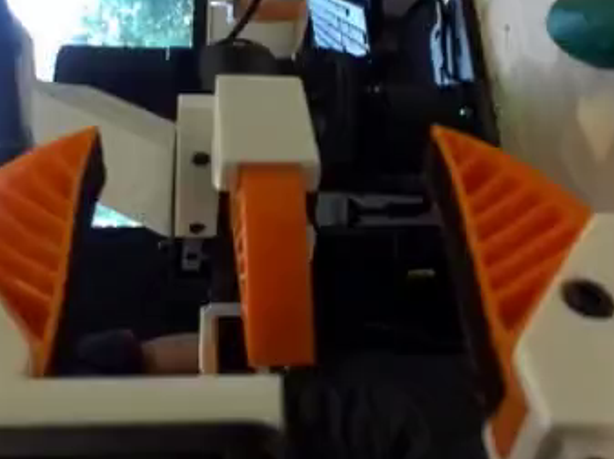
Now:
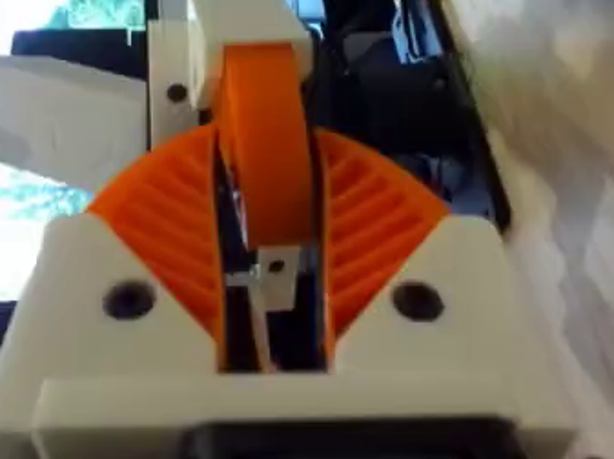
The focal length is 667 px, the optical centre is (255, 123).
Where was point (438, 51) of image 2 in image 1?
[469, 76]
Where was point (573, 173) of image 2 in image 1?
hidden
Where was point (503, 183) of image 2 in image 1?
hidden
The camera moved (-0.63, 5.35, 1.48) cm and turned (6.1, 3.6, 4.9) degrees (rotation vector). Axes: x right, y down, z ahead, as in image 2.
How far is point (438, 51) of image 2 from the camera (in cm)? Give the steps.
Same point in image 1: (469, 76)
Lens distortion: small
Without the rotation = (469, 76) rotated by (-6.1, -3.6, -4.9) degrees = (421, 131)
Disparity in y = 131 − 51 = 80 px
Pixels from centre = 131 − 123 = 8 px
Depth = (focal length × move down − pixels from centre × move ahead) / disparity = (667 × 5.35 − 8 × 1.48) / 80 = (3568.45 − 11.84) / 80 = 3556.61 / 80 = 44.5 cm
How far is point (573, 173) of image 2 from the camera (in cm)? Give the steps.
Same point in image 1: hidden, so can't triangulate
Estimated depth ≈ 32.0 cm
